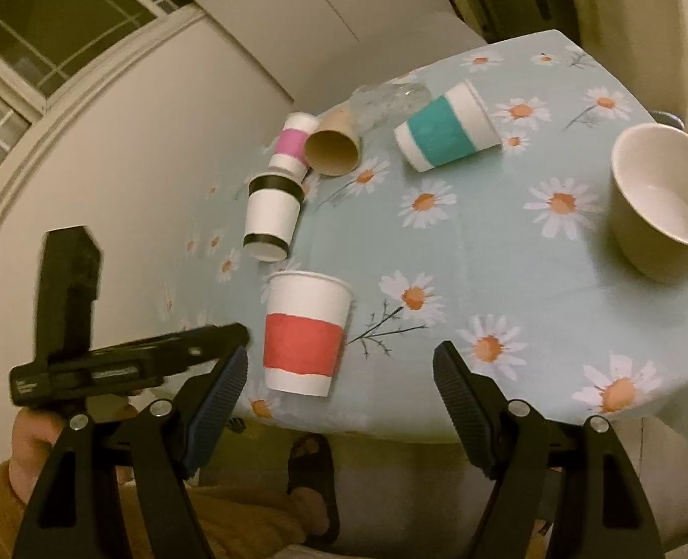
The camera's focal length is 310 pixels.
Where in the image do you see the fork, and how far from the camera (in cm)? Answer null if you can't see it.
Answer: null
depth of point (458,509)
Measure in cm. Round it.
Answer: about 44 cm
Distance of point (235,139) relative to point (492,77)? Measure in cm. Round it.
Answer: about 112 cm
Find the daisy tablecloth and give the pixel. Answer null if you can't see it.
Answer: (492,247)
